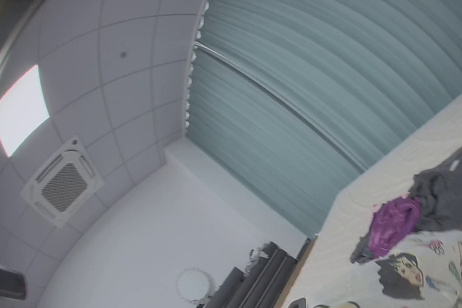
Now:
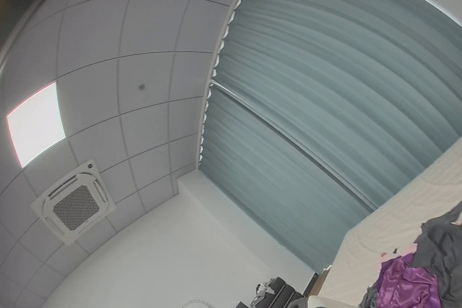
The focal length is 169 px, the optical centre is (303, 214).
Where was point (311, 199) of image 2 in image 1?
[302, 161]
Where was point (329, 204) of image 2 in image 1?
[320, 166]
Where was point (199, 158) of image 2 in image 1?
[186, 125]
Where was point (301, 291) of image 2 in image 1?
[294, 255]
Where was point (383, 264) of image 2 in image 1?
[375, 213]
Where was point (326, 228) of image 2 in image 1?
[318, 191]
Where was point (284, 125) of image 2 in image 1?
[274, 84]
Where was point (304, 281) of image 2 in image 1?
[297, 245]
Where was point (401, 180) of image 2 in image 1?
[393, 140]
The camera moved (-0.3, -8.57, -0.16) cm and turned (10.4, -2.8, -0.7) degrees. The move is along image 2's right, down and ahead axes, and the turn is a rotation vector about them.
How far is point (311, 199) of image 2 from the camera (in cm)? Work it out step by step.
Same point in image 1: (302, 161)
Lens distortion: small
Without the rotation = (302, 161) rotated by (-10.4, 2.8, 0.7) degrees = (311, 193)
Parallax in y = 193 - 199 = -6 px, too small to triangulate
Depth by eye: about 202.1 cm
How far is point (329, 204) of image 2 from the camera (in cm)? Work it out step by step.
Same point in image 1: (320, 166)
Lens distortion: small
Without the rotation = (320, 166) rotated by (-10.4, 2.8, 0.7) degrees = (328, 198)
Parallax in y = 198 - 204 = -6 px, too small to triangulate
Depth by eye: about 193.8 cm
